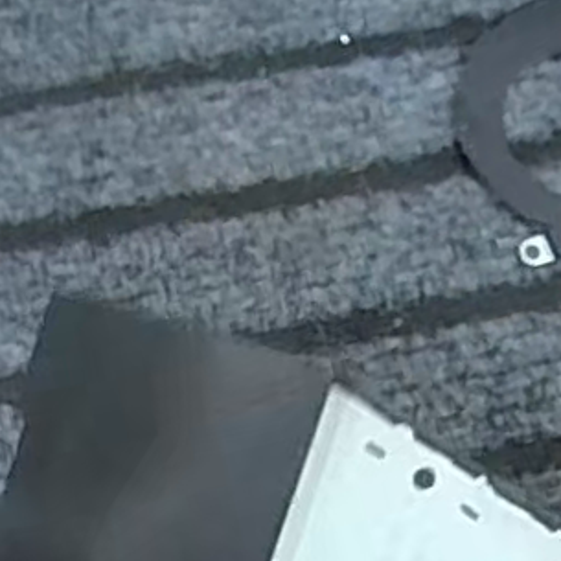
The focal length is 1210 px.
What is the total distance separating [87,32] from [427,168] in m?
0.089

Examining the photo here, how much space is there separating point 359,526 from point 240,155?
0.460 feet

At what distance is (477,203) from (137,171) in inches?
3.10

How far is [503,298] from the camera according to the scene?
0.273 m

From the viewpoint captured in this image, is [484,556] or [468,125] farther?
[468,125]

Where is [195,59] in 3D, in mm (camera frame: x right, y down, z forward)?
(-21, -53, 293)

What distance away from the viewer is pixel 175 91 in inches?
11.37

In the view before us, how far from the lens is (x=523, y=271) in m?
0.275

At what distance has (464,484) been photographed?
0.528ft

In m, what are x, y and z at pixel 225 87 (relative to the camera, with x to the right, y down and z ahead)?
(-0.013, -0.046, 0.290)

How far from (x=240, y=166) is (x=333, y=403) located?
0.442ft

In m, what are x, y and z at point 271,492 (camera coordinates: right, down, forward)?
(-0.001, 0.027, 0.154)

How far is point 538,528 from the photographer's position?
6.43 inches

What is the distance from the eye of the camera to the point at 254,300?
0.269m

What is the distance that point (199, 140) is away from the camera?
0.284 m

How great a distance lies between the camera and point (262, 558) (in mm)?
155

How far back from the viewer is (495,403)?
0.263 m

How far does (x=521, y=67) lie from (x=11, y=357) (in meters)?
0.140

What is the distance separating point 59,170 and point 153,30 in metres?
0.044
